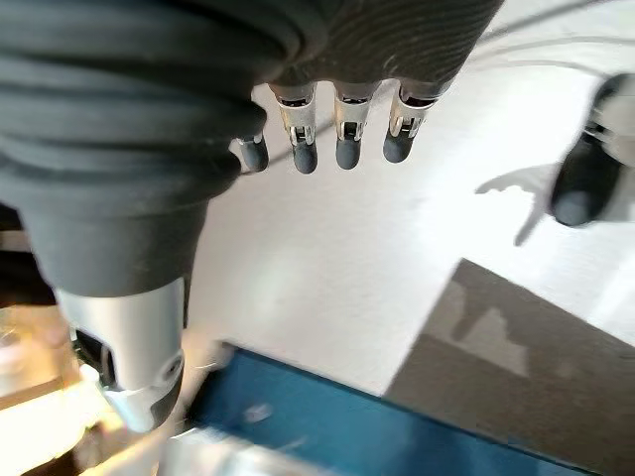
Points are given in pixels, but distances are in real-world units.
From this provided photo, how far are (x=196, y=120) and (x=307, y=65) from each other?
4.4cm

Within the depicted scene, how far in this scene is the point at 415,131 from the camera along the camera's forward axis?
0.526 ft

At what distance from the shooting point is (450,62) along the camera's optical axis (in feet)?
0.30

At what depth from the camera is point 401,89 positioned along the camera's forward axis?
0.13m

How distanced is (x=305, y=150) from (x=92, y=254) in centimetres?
13.9

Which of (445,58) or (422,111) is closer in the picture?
(445,58)

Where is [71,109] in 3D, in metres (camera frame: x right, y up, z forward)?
(-0.036, 0.022, 0.049)

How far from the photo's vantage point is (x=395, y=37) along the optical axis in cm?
7.6

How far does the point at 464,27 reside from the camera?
76mm

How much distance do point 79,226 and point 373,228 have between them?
583 millimetres

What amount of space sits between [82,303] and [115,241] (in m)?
0.02

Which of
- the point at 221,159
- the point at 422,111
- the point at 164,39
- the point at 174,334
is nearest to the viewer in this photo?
the point at 164,39

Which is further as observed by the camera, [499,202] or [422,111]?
[499,202]

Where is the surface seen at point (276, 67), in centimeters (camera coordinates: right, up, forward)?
(-0.5, 3.8, 6.4)

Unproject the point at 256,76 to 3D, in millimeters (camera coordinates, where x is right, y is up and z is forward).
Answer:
(-9, 34, 61)

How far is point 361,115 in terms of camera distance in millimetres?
156

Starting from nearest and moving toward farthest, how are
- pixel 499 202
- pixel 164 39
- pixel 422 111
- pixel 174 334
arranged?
pixel 164 39
pixel 174 334
pixel 422 111
pixel 499 202

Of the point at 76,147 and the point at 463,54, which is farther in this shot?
the point at 463,54

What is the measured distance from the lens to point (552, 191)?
48.6 cm

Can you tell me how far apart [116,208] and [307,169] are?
0.15 meters

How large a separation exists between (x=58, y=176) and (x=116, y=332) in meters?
0.04

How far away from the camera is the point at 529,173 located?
50.8 centimetres

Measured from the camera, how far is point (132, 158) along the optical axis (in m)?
0.06
